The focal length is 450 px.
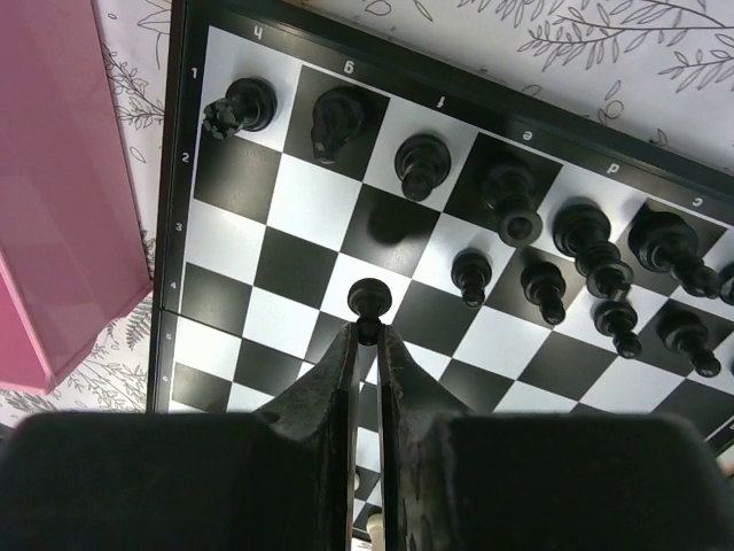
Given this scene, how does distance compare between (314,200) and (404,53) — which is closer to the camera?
(404,53)

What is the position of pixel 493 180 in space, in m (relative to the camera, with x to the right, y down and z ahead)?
(0.041, -0.033, 0.151)

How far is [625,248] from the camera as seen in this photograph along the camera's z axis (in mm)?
165

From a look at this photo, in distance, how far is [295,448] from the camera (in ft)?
0.147

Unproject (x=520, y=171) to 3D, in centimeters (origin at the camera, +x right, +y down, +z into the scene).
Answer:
(5.0, -3.6, 15.0)

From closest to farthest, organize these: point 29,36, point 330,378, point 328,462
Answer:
1. point 328,462
2. point 330,378
3. point 29,36

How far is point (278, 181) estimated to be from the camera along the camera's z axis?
0.562 feet

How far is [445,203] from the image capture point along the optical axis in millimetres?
166

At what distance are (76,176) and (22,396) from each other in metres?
0.215

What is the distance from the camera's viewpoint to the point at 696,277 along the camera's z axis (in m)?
0.135

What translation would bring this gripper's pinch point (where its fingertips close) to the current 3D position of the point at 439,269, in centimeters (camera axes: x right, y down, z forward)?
(2.9, -2.4, 3.1)

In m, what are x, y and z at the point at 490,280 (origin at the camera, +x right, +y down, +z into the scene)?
(0.046, 0.000, 0.174)

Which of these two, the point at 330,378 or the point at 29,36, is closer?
the point at 330,378

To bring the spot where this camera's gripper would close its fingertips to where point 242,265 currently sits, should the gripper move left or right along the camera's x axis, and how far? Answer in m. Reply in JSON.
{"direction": "left", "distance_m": 0.054}

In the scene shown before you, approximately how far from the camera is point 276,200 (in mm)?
176

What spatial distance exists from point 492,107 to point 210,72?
9.7 cm

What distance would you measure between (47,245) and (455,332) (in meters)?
0.159

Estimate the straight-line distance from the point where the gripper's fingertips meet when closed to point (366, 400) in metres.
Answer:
0.086

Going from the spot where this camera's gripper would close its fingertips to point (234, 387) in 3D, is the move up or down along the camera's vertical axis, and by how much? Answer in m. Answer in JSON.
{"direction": "down", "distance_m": 0.037}

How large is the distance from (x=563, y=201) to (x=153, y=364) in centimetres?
21.4

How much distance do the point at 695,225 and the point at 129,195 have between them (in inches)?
8.92

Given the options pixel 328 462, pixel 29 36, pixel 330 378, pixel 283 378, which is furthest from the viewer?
pixel 283 378

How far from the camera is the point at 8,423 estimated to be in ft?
1.035

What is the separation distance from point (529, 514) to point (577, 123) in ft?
0.479

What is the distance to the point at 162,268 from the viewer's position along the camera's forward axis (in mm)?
202

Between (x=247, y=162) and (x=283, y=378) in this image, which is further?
(x=283, y=378)

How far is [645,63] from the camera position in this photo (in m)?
0.148
